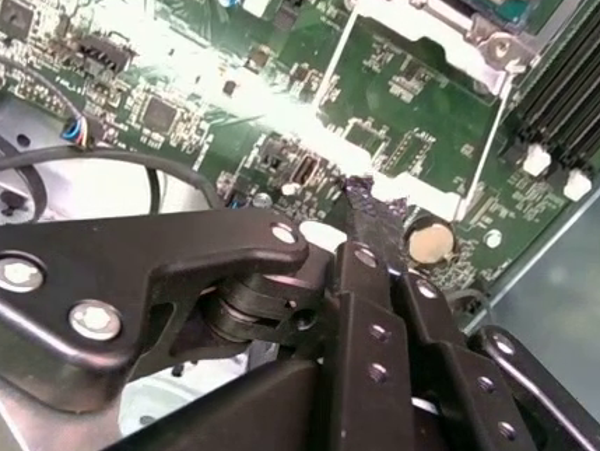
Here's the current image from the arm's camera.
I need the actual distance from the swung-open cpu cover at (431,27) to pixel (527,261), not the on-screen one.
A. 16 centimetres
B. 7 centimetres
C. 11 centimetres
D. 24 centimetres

C.

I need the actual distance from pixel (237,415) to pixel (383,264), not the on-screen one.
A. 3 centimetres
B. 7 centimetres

B.

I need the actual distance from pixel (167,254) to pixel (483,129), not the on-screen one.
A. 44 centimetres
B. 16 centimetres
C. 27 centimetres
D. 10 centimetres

B.

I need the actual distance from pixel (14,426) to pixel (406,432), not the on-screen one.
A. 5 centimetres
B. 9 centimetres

A.

